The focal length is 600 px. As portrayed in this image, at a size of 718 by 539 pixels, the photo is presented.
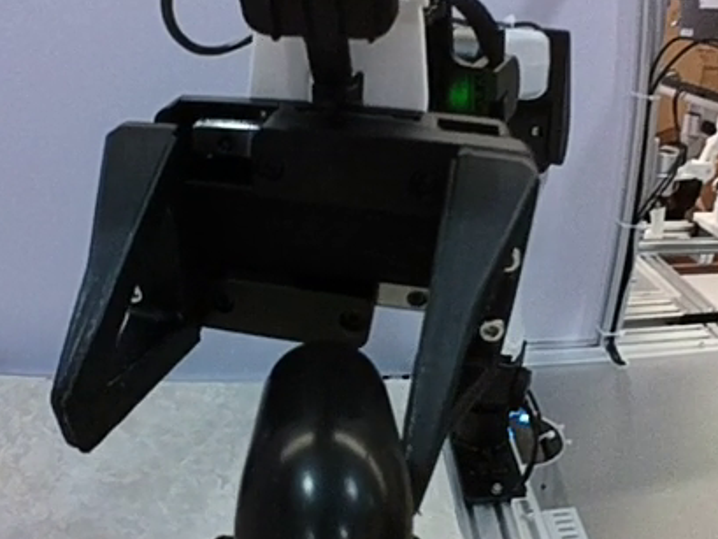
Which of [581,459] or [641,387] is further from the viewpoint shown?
[641,387]

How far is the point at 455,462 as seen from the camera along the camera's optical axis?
648 millimetres

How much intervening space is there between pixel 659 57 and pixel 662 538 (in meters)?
0.58

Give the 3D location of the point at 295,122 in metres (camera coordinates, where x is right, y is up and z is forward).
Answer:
(-0.015, 0.037, 0.144)

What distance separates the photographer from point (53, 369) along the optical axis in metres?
0.87

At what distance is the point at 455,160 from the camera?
0.13 m

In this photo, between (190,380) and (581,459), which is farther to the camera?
(190,380)

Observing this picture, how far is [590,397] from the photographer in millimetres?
756

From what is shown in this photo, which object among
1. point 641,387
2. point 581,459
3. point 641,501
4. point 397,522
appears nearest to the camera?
point 397,522

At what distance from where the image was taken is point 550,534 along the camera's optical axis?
0.55 m

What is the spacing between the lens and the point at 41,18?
0.65 m

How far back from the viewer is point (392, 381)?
2.649 ft

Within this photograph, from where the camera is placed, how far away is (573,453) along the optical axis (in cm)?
65.9

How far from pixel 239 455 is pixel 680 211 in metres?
1.17

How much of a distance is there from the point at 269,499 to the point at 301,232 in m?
0.10

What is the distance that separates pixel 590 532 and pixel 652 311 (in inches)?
21.09

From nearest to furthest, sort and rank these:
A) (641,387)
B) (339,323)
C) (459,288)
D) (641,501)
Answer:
(459,288) < (339,323) < (641,501) < (641,387)

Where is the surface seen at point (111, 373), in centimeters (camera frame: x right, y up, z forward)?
(-5.3, -2.3, 12.0)

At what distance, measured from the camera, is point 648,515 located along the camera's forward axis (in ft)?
1.84

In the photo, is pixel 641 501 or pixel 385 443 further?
pixel 641 501

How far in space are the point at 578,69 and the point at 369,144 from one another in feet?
2.24

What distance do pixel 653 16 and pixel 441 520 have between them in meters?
0.67

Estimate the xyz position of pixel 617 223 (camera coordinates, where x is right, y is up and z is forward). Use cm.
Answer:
(37.1, 6.3, 80.4)
